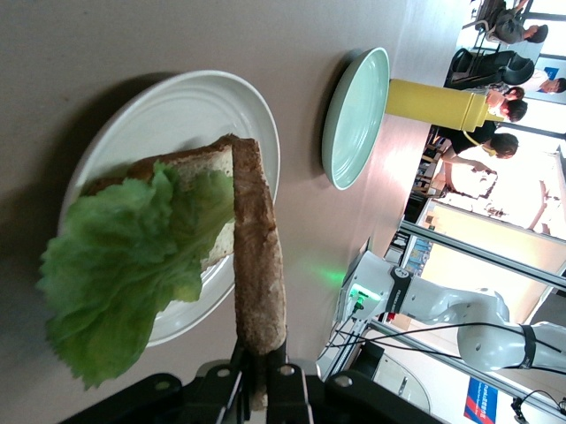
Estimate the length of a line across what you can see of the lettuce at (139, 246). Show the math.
Actual size ≈ 14.1 cm
Edge pixels: (48, 339), (214, 171)
Apparent size = √((214 - 48)² + (339 - 171)²) = 236 px
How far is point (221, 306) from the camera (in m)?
0.370
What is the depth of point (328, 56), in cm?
38.8
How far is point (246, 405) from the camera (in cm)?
12.8
